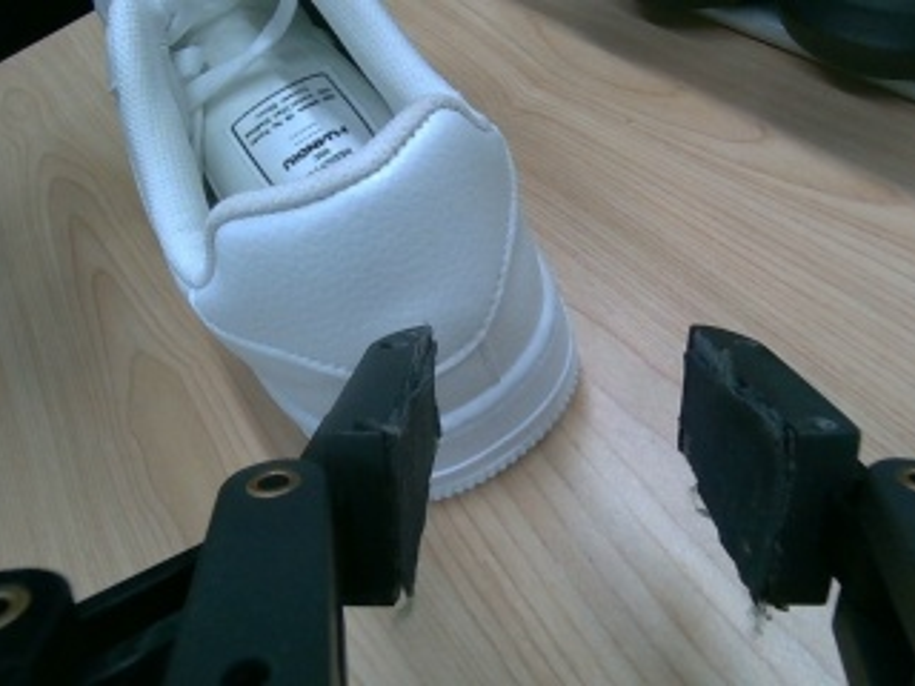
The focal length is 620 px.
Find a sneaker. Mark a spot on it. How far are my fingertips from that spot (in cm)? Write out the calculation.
Where the fingertips would meet: at (559, 378), depth ≈ 11.2 cm
Sneaker: at (341, 255), depth ≈ 11.4 cm
Ahead = object depth - fingertip depth = 11.4 - 11.2 = 0.2 cm
Right of the fingertips ≈ -4.0 cm
Down from the fingertips ≈ -2.2 cm
Total distance = √(ahead² + right² + down²) = √(0.2² + (-4.0)² + (-2.2)²) = 4.6 cm
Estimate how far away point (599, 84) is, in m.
0.257
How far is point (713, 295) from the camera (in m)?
0.190
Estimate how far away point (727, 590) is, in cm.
14.5
